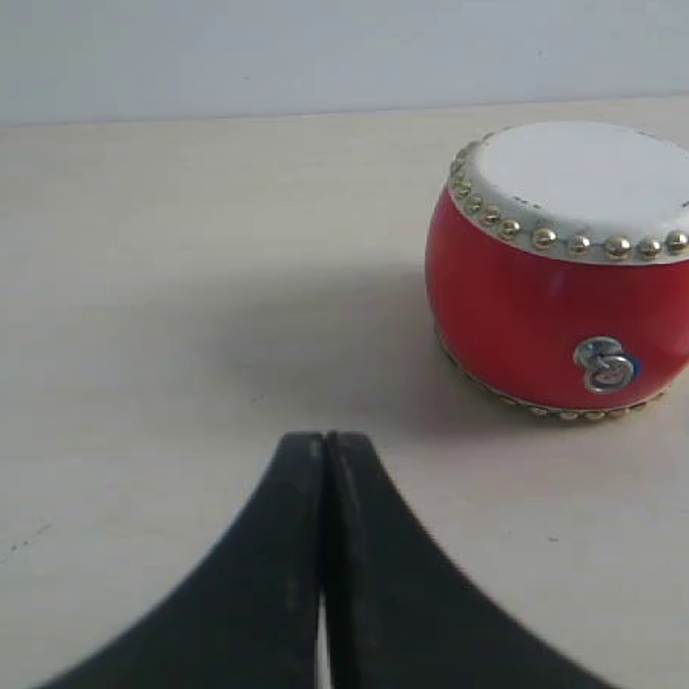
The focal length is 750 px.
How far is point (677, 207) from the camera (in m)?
0.305
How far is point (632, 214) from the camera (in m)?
0.302
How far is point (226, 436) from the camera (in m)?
0.348
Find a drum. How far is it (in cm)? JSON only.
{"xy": [576, 266], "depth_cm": 29.8}
